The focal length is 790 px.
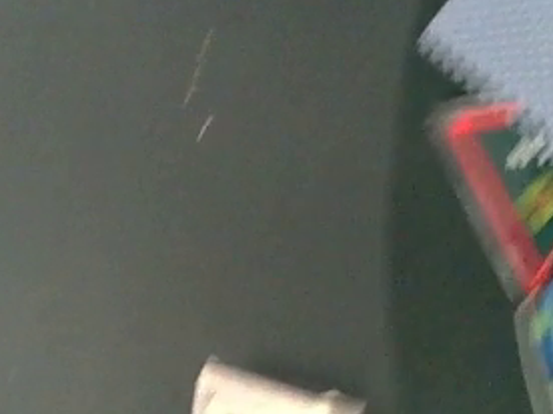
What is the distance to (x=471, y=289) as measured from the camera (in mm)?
251

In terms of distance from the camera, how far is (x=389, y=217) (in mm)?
277

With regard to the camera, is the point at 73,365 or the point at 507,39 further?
the point at 73,365

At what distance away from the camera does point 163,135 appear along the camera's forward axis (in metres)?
0.374

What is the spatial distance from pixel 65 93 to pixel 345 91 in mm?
202

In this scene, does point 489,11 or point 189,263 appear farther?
point 189,263

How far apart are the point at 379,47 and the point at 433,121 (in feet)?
0.127

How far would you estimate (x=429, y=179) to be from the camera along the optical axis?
0.269 meters

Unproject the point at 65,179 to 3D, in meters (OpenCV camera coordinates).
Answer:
(-0.117, -0.016, 0.429)

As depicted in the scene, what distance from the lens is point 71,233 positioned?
41.8 centimetres

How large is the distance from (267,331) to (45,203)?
193mm

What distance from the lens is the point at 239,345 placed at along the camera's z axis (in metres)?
0.316

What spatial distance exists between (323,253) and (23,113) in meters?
0.260

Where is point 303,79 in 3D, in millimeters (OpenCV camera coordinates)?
(9, -49, 317)

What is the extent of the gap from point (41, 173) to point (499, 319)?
294 mm

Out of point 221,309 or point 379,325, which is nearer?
point 379,325

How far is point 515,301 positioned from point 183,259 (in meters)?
0.154

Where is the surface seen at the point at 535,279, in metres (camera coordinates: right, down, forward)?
(0.071, 0.021, 0.232)

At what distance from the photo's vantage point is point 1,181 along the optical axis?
485 mm

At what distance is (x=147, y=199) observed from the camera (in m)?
0.374

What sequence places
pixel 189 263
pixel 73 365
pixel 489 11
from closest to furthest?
pixel 489 11, pixel 189 263, pixel 73 365

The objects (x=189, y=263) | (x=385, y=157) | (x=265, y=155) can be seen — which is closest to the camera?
(x=385, y=157)

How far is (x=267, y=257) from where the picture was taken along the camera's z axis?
0.314 meters
